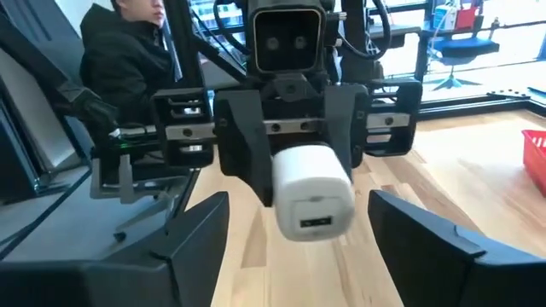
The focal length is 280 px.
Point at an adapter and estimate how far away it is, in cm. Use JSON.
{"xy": [311, 195], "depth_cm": 10.1}
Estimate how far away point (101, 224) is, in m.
1.712
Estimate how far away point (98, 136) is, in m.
0.630
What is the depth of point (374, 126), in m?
0.197
